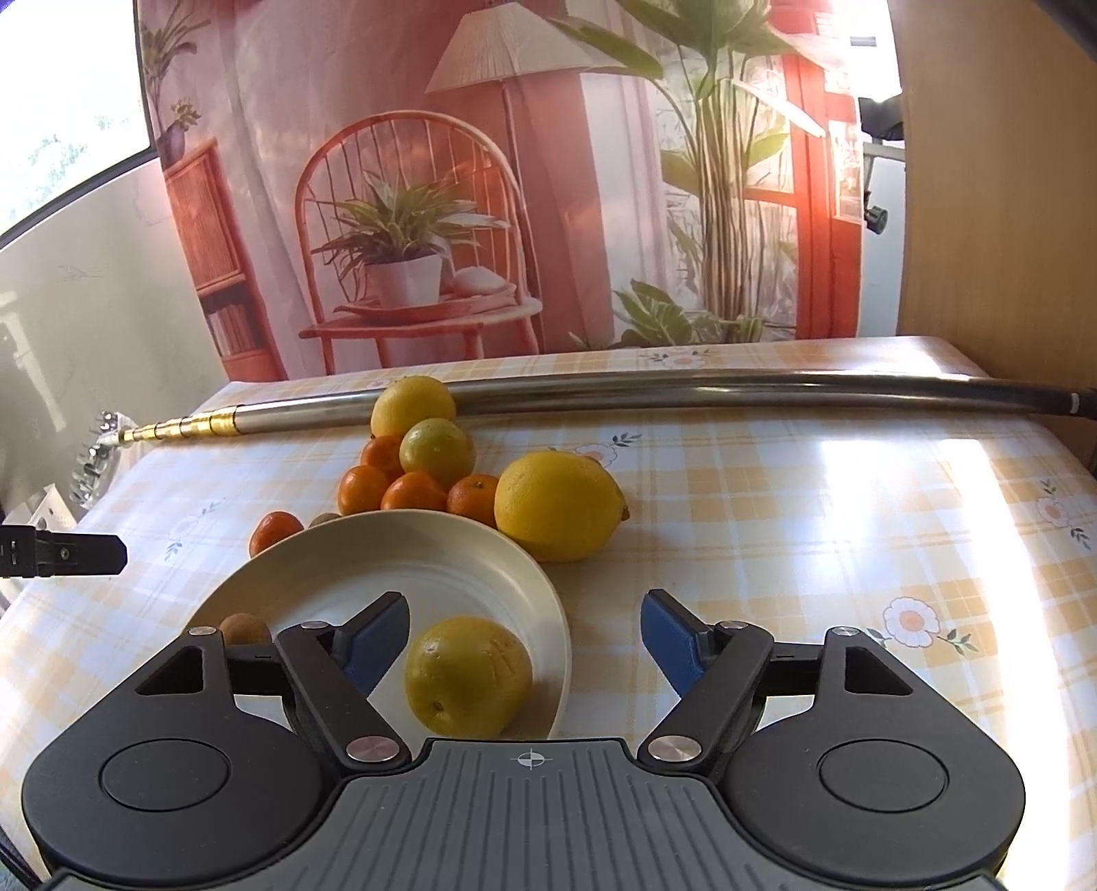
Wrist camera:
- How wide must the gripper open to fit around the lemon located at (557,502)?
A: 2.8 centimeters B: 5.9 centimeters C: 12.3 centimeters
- B: 5.9 centimeters
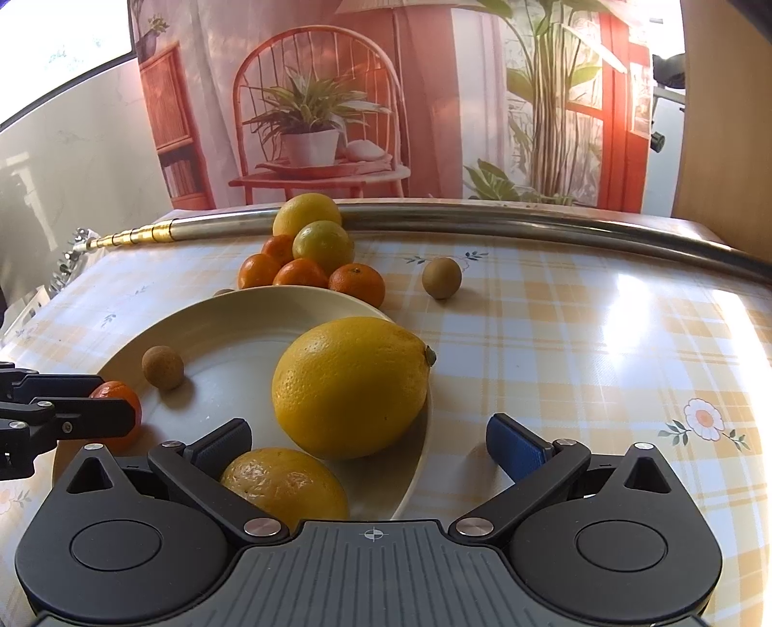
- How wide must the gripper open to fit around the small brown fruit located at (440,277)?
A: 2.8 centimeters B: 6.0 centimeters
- A: 2.8 centimeters
